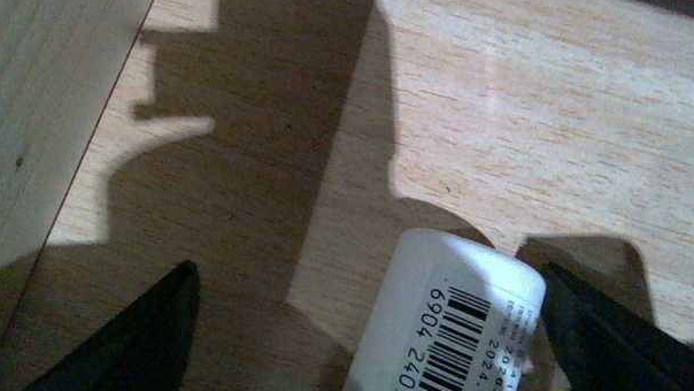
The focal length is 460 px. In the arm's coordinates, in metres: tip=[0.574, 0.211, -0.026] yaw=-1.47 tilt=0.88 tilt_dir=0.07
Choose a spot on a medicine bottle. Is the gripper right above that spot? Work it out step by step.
Medicine bottle: pixel (444, 345)
Going straight down, the gripper lands at: (360, 284)
Error right in the image ~ 0.012 m
Error up in the image ~ -0.013 m
Image right, in the arm's axes = (cos(yaw), sin(yaw)) = (cos(-1.47), sin(-1.47)) = (0.101, -0.995)
Image up, in the arm's axes = (-sin(yaw), cos(yaw)) = (0.995, 0.101)
Move = error right * image right + error up * image up = 0.012 * (0.101, -0.995) + (-0.013) * (0.995, 0.101) = (-0.012, -0.013) m
New position = tip + move = (0.574, 0.211) + (-0.012, -0.013) = (0.562, 0.198) m
Length of the move = sqrt((-0.012)**2 + (-0.013)**2) = 0.018 m
Lined up (within 0.02 m)? 0.018 < 0.02, so yes
